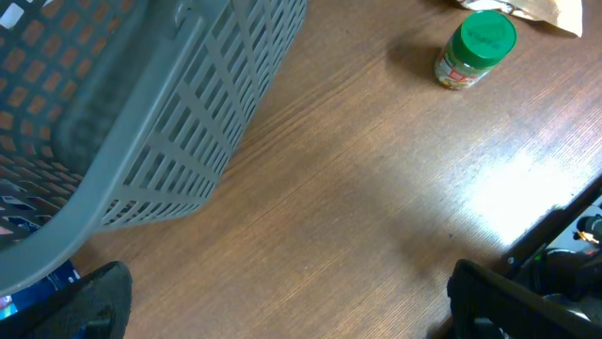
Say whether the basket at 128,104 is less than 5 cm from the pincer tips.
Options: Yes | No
No
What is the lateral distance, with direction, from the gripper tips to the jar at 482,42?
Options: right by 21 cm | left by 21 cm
right by 21 cm
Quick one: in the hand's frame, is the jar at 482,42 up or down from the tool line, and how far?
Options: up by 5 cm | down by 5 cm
up by 5 cm
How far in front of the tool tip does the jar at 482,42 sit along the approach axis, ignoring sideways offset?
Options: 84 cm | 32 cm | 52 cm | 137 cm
32 cm
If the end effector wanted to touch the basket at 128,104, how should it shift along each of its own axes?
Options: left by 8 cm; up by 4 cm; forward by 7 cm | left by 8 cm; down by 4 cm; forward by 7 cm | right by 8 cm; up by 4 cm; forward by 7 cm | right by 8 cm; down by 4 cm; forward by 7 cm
left by 8 cm; up by 4 cm; forward by 7 cm
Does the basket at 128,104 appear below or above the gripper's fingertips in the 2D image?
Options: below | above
above
